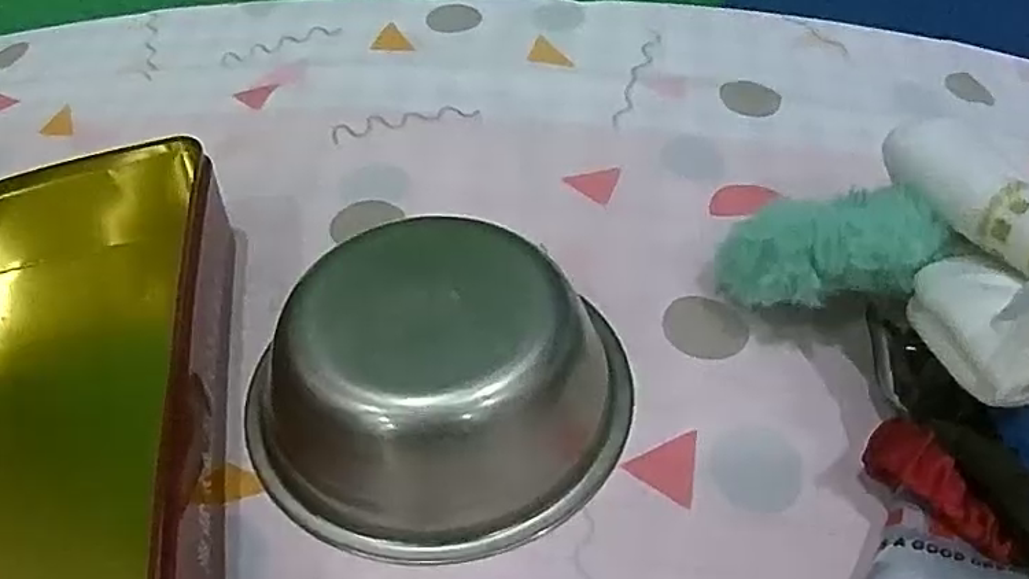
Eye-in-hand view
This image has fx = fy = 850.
Q1. I'm wondering whether the metal bowl at (439, 397) is less wide than 50 mm.
A1. nope

Q2. Estimate how far from the lens the metal bowl at (439, 397) is. [mm] Digits only.
A2. 233

Q3. depth from camera for the fuzzy teal cloth at (866, 242)
[mm] Digits only.
A3. 259

